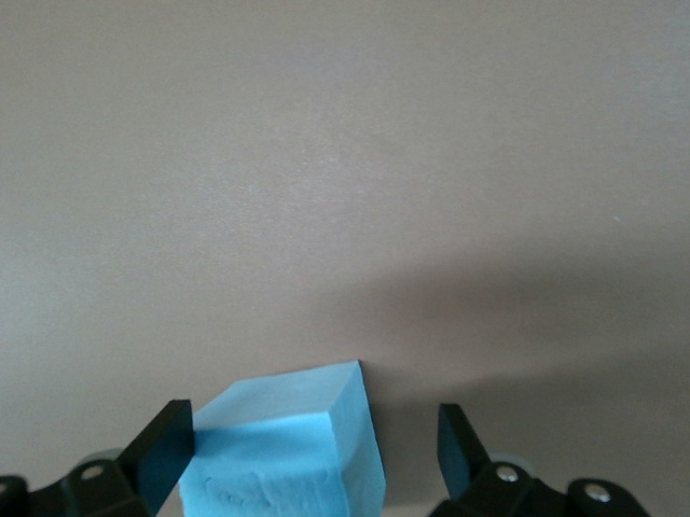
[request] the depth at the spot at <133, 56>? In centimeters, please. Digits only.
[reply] 20.1
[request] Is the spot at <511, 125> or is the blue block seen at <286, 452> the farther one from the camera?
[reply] spot at <511, 125>
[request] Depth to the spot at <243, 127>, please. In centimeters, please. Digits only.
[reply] 19.4
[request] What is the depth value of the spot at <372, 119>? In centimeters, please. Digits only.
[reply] 18.8
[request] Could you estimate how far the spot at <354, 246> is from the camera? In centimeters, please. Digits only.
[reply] 19.1
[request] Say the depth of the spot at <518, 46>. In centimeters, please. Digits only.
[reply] 17.7
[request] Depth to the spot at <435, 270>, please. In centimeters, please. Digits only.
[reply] 18.7
